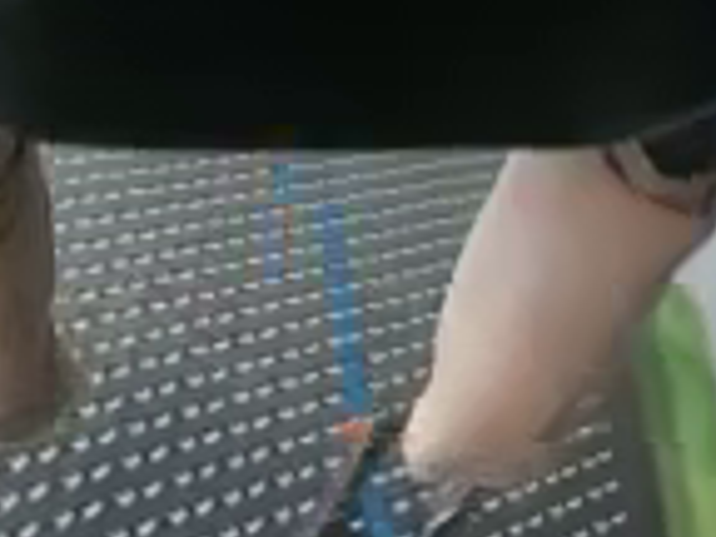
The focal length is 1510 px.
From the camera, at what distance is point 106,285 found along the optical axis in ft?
2.05

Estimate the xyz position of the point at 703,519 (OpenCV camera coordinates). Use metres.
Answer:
(0.148, 0.109, 0.677)

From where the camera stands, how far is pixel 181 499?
1.780 feet

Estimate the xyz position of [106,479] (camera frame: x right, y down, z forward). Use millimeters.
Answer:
(-90, 76, 534)

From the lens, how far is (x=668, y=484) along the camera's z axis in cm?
68.7

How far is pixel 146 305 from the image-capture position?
62.7cm

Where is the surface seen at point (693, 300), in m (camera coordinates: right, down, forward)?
(0.178, 0.018, 0.839)

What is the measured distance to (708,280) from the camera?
34.25 inches

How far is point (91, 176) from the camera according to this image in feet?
2.25

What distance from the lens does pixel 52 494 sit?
20.28 inches

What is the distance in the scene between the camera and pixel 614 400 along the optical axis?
0.72m

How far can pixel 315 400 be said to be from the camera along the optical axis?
0.62 meters
